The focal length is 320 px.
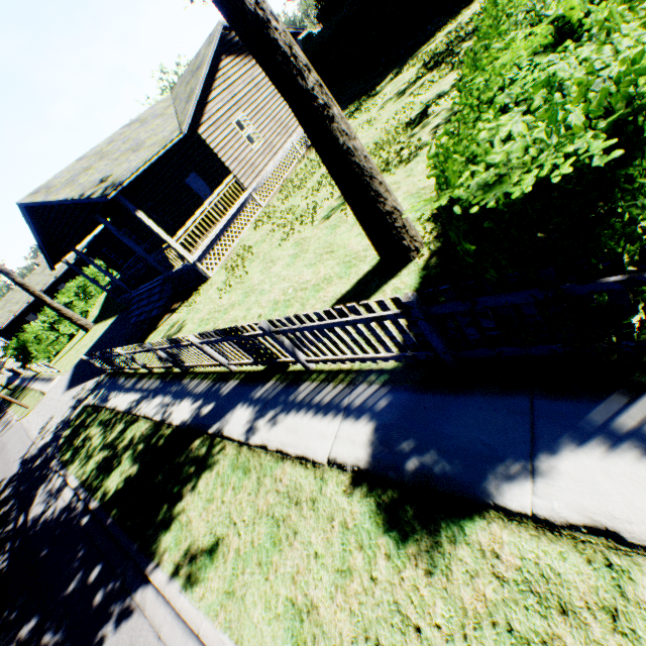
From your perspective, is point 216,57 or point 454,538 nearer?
point 454,538

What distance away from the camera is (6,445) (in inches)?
706

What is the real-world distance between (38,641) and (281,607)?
5544mm

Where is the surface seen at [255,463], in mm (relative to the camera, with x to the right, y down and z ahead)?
(-1010, 2118, 4859)

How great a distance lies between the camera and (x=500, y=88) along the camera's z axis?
305 centimetres

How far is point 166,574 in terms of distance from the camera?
4551mm

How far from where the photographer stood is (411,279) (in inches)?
218

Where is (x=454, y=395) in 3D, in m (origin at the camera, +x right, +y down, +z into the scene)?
(1.48, 0.81, 3.62)

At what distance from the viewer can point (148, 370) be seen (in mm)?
10656

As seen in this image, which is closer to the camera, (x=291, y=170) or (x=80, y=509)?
(x=80, y=509)

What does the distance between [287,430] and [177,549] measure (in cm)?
232

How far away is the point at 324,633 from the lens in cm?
293

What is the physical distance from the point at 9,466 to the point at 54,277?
114ft

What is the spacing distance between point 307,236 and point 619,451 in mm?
8713

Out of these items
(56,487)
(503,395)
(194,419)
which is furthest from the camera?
(56,487)

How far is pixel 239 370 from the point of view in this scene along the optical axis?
7.11 metres

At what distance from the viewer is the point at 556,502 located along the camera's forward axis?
2.54 m

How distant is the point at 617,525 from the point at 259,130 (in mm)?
19129

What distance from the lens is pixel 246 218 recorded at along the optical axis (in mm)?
15594

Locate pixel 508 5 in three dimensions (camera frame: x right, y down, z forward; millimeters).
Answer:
(2397, -4108, 4180)

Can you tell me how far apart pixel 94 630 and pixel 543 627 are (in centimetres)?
620

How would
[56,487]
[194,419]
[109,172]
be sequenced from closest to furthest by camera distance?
[194,419], [56,487], [109,172]

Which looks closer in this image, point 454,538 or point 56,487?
point 454,538
